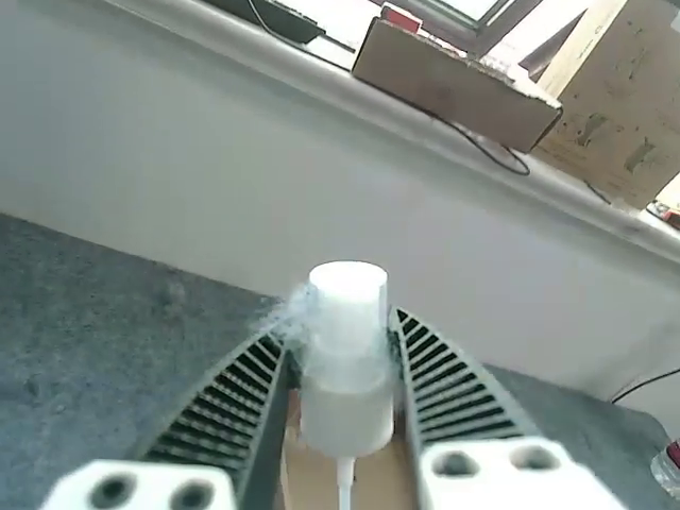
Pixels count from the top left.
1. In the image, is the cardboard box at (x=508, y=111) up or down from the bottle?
up
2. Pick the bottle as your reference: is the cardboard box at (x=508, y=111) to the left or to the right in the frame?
left
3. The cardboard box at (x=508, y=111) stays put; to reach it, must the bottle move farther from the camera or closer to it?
closer
